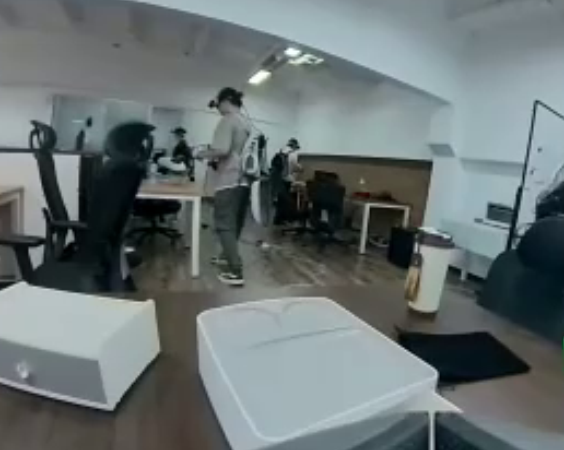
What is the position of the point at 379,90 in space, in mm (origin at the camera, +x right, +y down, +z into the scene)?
(1319, -2025, 4614)

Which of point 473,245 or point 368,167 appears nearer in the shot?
point 473,245

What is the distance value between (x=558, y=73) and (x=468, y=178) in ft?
4.90

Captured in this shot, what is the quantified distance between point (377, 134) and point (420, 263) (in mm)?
4337

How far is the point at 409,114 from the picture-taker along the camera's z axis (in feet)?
13.17

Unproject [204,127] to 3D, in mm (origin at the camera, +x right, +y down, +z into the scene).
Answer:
(-1235, -1479, 5357)

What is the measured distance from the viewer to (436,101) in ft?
11.35

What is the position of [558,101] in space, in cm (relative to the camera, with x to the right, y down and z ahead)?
(241.9, -124.7, 221.9)

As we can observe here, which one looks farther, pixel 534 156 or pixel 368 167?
pixel 368 167

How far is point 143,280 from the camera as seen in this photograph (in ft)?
9.33

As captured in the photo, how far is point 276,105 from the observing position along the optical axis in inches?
231.73

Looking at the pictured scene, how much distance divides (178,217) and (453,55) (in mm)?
3889

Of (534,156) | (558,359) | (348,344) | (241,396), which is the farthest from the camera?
(534,156)

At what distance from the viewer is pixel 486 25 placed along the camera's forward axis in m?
2.97

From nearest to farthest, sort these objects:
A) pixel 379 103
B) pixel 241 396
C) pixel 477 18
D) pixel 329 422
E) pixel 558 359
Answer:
pixel 329 422
pixel 241 396
pixel 558 359
pixel 477 18
pixel 379 103

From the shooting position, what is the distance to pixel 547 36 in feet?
7.57

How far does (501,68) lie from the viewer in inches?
111.55

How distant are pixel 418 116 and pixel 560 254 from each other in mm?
3705

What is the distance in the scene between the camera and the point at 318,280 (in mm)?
3118

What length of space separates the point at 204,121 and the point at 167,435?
5455mm

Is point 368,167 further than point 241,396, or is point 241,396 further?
point 368,167

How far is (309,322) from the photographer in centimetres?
43.7

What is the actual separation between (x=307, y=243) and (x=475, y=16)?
11.449ft
